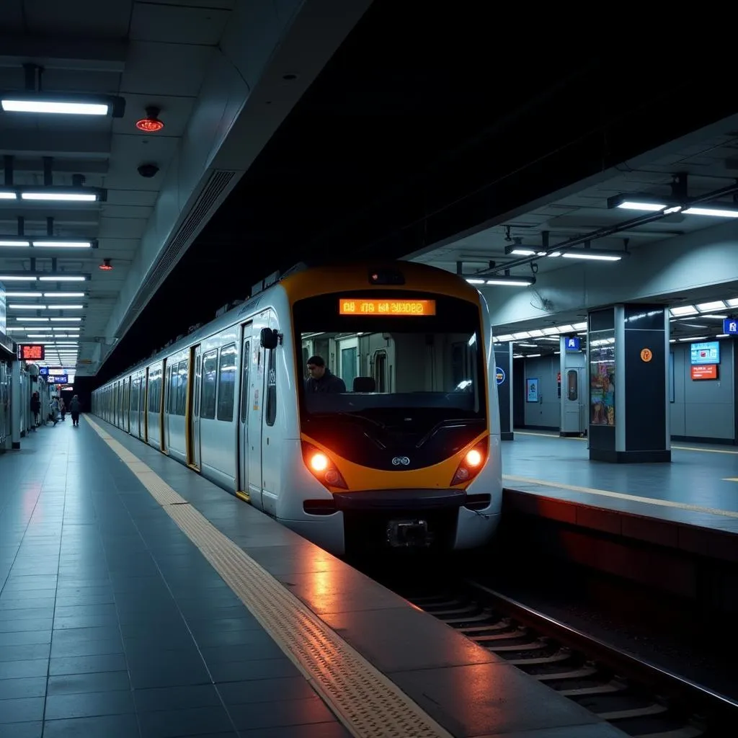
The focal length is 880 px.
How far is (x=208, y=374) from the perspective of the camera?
12922 millimetres

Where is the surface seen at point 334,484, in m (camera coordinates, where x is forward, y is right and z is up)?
(7.98, -0.32, -1.04)

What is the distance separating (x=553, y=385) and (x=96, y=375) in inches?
1952

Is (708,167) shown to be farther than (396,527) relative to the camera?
Yes

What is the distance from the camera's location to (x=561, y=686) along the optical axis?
5953 millimetres

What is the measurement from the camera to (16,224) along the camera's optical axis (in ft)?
52.7

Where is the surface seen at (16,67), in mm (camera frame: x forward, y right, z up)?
(8508, -3394, 2901)

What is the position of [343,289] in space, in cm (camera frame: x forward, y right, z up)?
(850, -25, 77)

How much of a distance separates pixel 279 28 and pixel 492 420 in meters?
4.33

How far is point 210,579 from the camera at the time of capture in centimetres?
609

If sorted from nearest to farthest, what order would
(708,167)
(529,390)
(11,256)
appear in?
1. (708,167)
2. (11,256)
3. (529,390)

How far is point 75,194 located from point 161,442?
10.6 m

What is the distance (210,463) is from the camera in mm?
12828

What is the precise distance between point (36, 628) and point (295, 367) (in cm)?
381

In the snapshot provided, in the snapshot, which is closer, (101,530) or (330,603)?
(330,603)

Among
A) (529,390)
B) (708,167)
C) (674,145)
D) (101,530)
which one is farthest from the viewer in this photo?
(529,390)

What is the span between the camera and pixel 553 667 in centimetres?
636

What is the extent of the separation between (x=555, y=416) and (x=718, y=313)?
14.9 metres

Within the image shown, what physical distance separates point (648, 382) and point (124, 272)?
12224mm

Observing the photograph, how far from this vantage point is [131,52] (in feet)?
26.9

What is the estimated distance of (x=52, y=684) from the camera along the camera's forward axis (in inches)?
153

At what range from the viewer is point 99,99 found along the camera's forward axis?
25.4 feet
